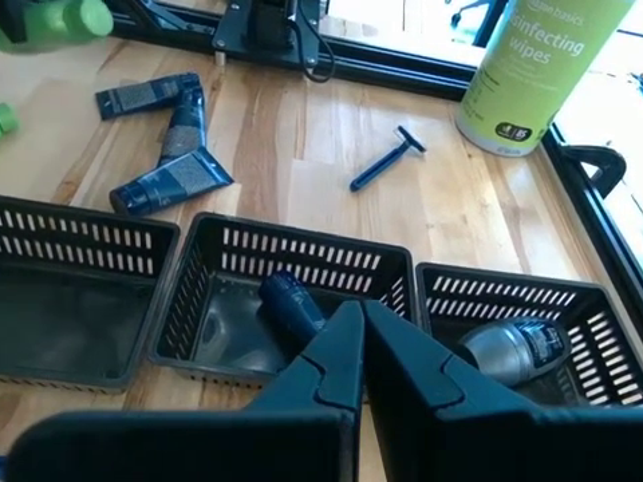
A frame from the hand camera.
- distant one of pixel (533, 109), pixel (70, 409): pixel (533, 109)
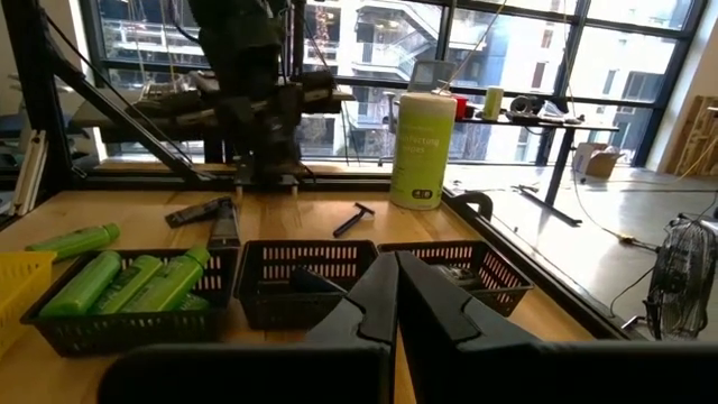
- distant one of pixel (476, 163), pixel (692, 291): pixel (476, 163)
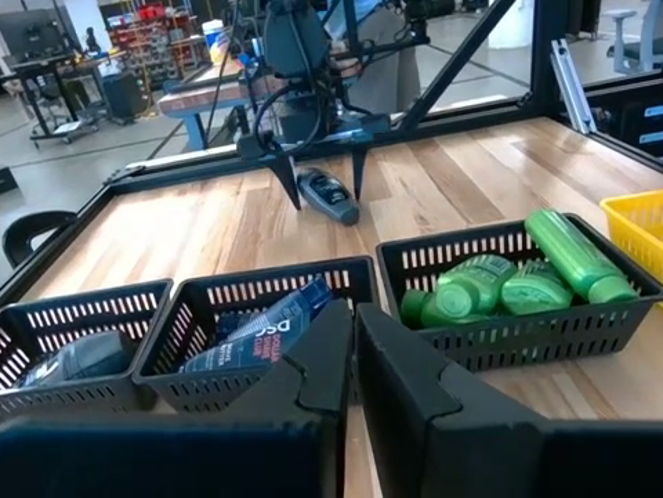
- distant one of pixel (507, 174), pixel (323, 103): pixel (507, 174)
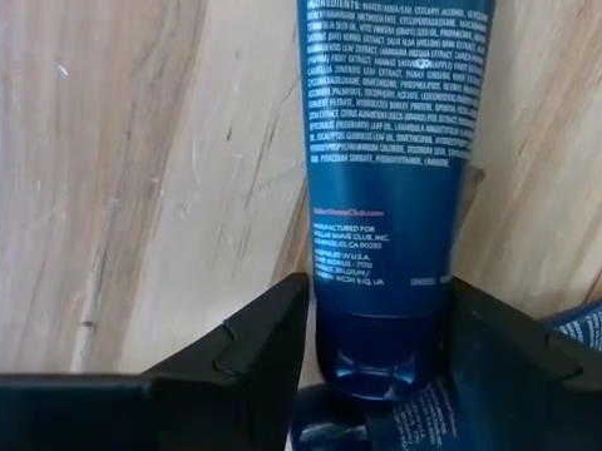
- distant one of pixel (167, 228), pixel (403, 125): pixel (167, 228)
